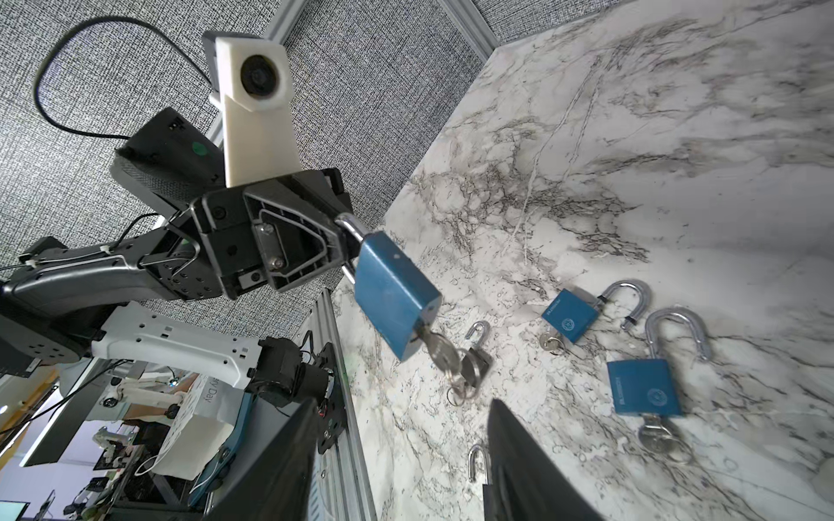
alignment move for the blue rectangular metal padlock at (392, 294) (cm)? -> left by 0; up by 2
How far does the arm still need to advance before the fingertips are even with the blue rectangular metal padlock at (392, 294) (cm)? Number only. -> 3
